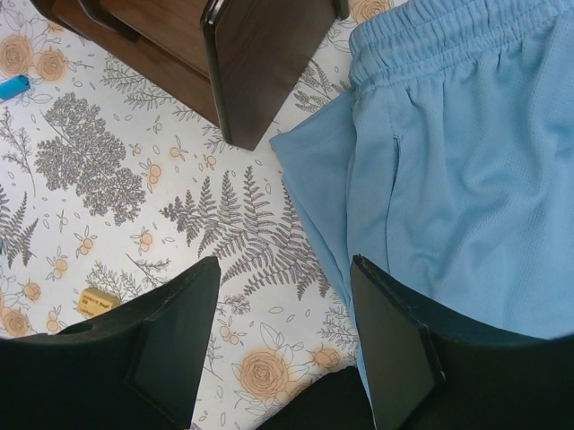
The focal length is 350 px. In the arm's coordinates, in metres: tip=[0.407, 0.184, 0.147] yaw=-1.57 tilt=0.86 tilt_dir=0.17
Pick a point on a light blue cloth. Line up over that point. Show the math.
Light blue cloth: pixel (433, 172)
Spot straight below the gripper: (317, 240)
Error right in the image ≈ 0.076 m
Error up in the image ≈ 0.046 m
Image right, in the arm's axes = (cos(yaw), sin(yaw)) = (cos(-1.57), sin(-1.57)) = (0.001, -1.000)
Image up, in the arm's axes = (-sin(yaw), cos(yaw)) = (1.000, 0.001)
Move = error right · image right + error up · image up = 0.076 · (0.001, -1.000) + 0.046 · (1.000, 0.001) = (0.046, -0.076) m
New position = tip + move = (0.407, 0.184) + (0.046, -0.076) = (0.453, 0.108) m
Length of the move = √(0.046² + (-0.076)²) = 0.089 m
Lined up before moving (within 0.02 m)? 0.089 ≥ 0.02, so no
